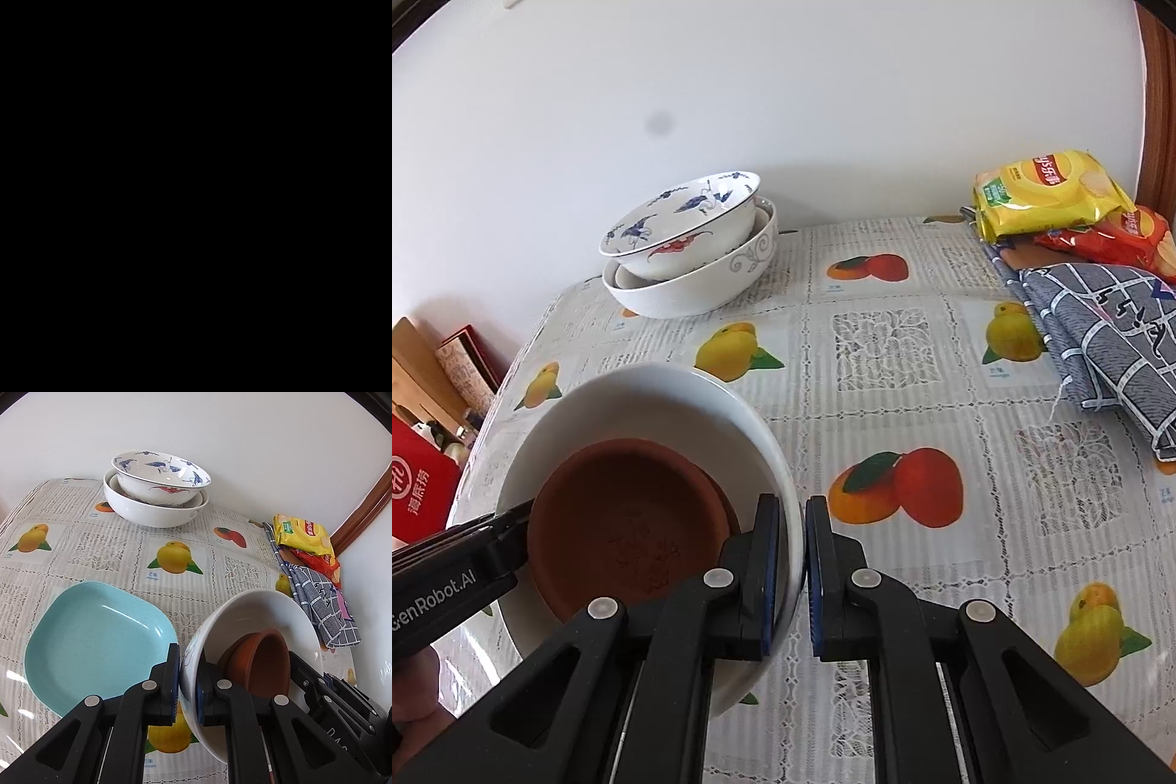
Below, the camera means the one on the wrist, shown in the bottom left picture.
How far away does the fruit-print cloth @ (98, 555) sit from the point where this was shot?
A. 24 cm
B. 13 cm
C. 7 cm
A
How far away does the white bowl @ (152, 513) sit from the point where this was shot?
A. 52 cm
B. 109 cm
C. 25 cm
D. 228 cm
C
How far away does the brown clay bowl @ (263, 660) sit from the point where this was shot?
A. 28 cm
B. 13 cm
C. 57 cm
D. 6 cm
B
